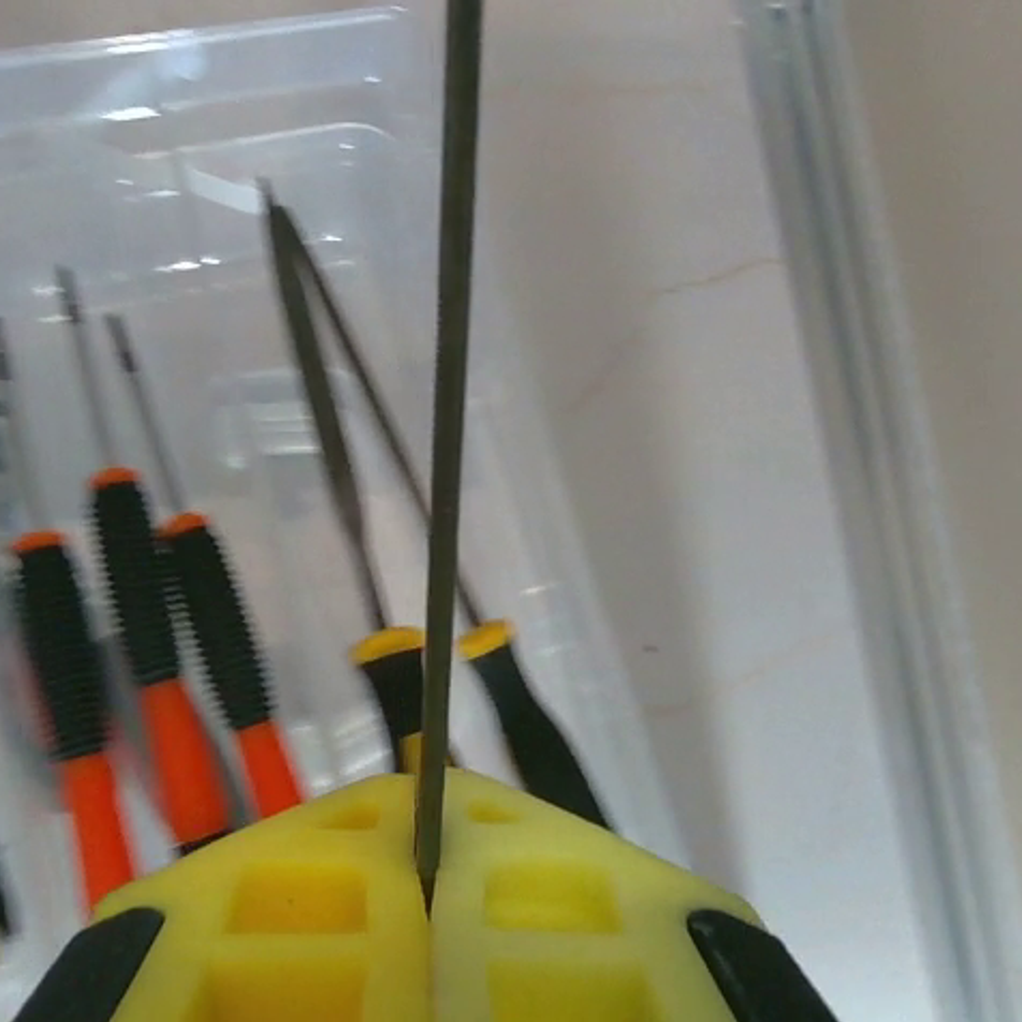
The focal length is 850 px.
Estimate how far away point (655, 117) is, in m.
0.36
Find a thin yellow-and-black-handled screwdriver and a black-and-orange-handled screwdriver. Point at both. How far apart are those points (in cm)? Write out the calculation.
Thin yellow-and-black-handled screwdriver: at (542, 756), depth ≈ 17.3 cm
Black-and-orange-handled screwdriver: at (205, 589), depth ≈ 17.5 cm
Gap in the image plane ≈ 7.8 cm
Depth gap = 17.5 - 17.3 = 0.2 cm
Distance = √(gap in the image plane² + depth gap²) = √(7.8² + 0.2²) = 7.8 cm
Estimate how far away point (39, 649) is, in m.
0.17
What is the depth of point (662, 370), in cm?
33.5
